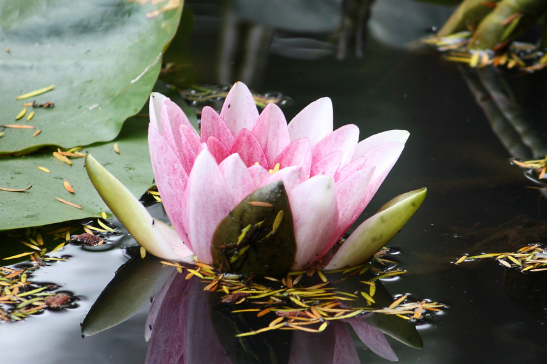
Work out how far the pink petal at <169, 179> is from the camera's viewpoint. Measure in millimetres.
384 mm.
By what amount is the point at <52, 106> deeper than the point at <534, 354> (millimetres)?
About 120 mm further away.
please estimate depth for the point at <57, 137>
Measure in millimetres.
457 mm or so.
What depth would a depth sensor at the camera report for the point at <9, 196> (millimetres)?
I'd say 421 mm.
